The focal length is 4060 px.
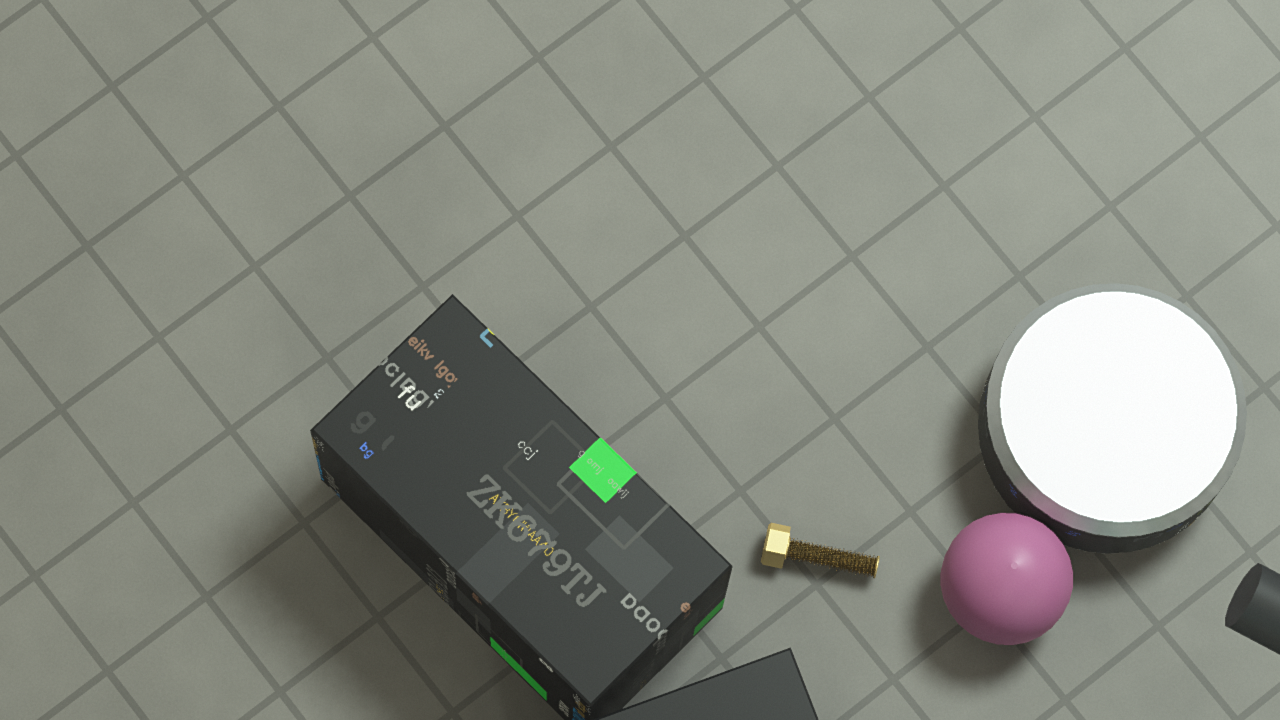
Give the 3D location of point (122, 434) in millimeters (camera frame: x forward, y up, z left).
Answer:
(1342, -25, 171)

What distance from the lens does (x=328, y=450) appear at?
4.177 ft

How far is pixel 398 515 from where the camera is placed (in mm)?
1264

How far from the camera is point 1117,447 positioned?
131.3 centimetres

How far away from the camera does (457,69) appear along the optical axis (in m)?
1.376

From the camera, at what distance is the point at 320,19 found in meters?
1.380

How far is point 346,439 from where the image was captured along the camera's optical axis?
127.0 cm

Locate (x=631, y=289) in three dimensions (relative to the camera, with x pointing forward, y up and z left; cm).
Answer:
(135.9, 2.4, 0.3)

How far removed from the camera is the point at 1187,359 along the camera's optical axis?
1.321m

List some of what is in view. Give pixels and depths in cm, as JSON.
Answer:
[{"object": "ball", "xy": [1006, 579], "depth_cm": 129.4}, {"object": "box", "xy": [520, 516], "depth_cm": 126.5}]

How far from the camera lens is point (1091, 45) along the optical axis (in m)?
1.385

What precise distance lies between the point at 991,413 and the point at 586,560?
149 mm

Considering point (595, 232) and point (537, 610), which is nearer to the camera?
point (537, 610)

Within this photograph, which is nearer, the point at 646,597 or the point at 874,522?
the point at 646,597

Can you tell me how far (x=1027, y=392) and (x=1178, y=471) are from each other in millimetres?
55

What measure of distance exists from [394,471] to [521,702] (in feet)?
0.335

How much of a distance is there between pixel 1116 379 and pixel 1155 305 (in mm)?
28
